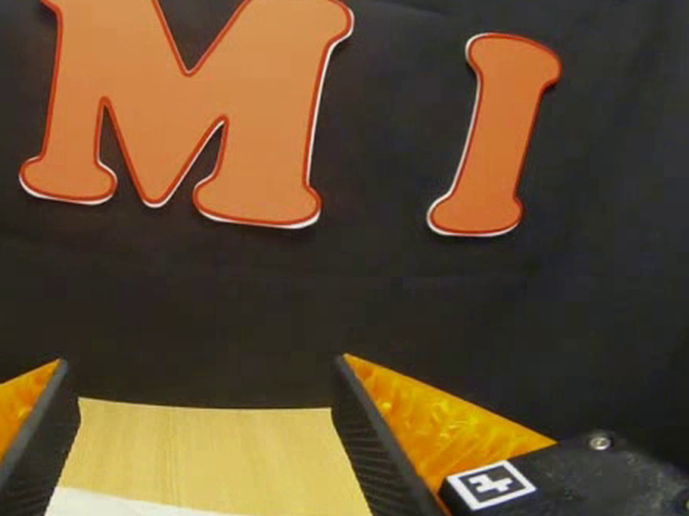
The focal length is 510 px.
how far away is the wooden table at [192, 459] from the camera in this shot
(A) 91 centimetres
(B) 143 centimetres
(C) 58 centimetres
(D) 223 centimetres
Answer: C
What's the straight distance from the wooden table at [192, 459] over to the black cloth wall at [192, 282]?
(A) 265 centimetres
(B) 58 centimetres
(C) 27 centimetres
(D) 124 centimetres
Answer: C
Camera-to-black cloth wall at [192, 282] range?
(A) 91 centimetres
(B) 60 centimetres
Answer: B
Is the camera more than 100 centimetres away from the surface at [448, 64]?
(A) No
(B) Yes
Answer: A
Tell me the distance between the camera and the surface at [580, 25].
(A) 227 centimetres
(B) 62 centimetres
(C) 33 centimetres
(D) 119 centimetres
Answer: B
